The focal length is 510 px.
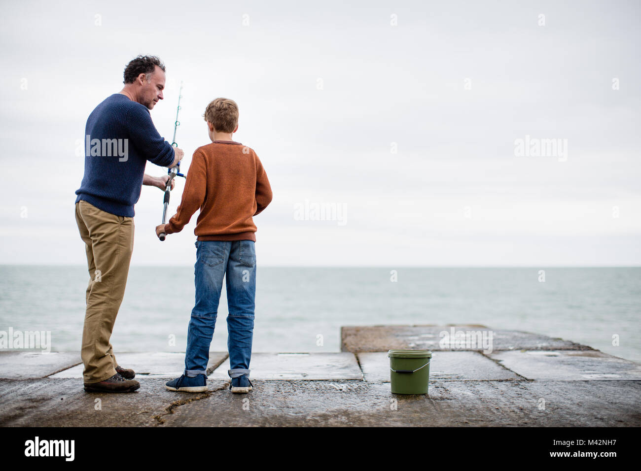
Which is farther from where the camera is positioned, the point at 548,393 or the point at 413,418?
the point at 548,393

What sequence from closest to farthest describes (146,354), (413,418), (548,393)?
(413,418) → (548,393) → (146,354)

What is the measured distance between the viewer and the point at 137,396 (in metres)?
3.02

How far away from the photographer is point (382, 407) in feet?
9.18

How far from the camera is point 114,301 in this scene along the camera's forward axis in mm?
3152

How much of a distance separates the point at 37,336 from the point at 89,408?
18497mm

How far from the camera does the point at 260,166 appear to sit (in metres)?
3.44

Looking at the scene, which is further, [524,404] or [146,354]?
[146,354]

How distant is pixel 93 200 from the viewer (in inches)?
123

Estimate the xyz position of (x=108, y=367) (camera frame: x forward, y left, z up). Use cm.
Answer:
(315, 132, -82)

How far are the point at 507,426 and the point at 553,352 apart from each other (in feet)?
10.3

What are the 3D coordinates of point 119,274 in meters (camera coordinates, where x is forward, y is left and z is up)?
(3.15, 1.25, -0.24)

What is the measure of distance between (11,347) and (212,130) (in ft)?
44.6

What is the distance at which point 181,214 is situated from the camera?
3170mm

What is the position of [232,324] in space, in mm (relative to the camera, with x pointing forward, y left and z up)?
(3279, 569, -575)

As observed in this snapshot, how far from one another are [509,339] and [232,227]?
4158 millimetres

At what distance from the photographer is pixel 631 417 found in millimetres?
2557

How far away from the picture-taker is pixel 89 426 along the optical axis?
2.36 meters

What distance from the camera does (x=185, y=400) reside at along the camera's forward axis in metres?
2.93

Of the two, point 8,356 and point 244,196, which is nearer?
point 244,196

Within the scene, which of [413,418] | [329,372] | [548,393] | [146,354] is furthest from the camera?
[146,354]

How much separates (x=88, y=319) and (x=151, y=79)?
1588 millimetres

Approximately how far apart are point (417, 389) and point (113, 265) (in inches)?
79.6
